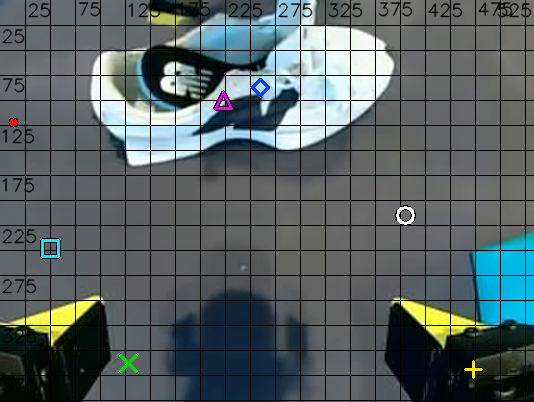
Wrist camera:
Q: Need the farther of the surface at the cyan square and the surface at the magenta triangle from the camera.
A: surface at the cyan square
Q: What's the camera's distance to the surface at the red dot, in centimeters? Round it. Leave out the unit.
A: 37
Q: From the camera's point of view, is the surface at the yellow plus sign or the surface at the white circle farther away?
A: surface at the white circle
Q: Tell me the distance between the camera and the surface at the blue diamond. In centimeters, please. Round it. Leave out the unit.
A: 31
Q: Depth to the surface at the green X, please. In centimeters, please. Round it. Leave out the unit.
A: 34
